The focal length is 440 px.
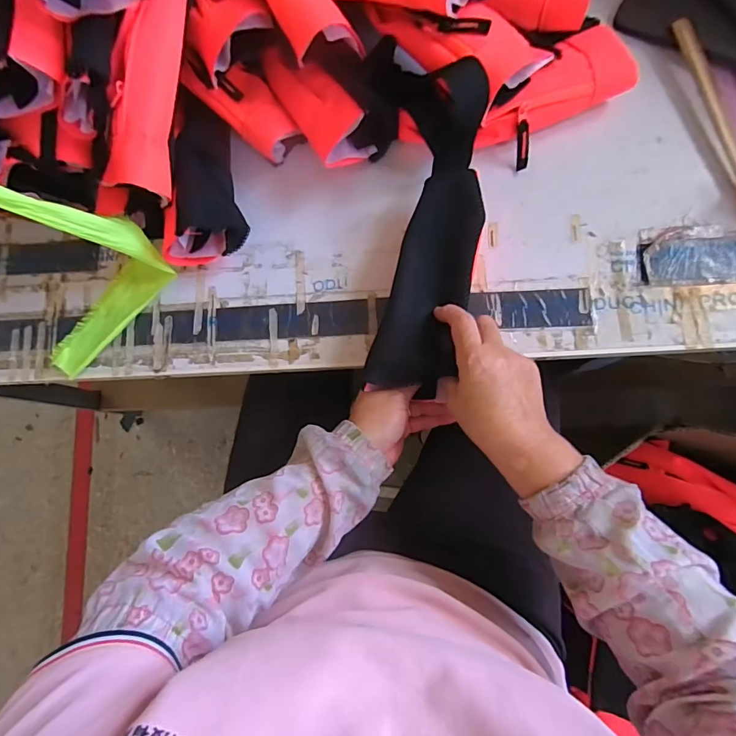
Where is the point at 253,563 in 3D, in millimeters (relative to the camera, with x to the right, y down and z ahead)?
(-91, 155, 335)

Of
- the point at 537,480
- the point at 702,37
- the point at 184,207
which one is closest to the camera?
the point at 537,480

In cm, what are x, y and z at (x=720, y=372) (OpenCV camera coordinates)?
(72.3, 1.3, 95.8)

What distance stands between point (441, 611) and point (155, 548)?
9.05 inches

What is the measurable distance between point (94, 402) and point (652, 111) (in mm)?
1182

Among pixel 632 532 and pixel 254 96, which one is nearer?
pixel 632 532

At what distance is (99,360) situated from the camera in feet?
1.592

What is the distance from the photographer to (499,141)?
0.480m

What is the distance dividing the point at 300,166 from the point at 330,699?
49.7 centimetres

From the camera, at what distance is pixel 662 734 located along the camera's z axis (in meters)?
0.277

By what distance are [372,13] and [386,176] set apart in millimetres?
153

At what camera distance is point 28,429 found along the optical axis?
1.224 m

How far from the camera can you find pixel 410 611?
0.348 meters

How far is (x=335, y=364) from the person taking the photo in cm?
47.1

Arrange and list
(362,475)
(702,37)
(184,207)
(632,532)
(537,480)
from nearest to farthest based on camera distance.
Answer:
(632,532)
(537,480)
(362,475)
(184,207)
(702,37)

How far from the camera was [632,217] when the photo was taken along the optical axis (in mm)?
468

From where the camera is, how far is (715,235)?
0.459 m

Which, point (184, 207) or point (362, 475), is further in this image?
point (184, 207)

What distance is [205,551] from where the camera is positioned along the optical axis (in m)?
0.323

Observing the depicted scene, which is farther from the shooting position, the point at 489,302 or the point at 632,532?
the point at 489,302

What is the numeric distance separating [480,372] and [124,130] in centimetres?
38.2

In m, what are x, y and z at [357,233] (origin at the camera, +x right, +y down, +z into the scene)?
(-0.013, -0.147, 0.490)

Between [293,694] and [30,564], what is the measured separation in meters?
1.357
